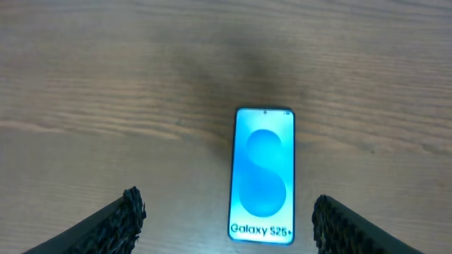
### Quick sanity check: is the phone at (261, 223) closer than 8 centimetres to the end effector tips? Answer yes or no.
No.

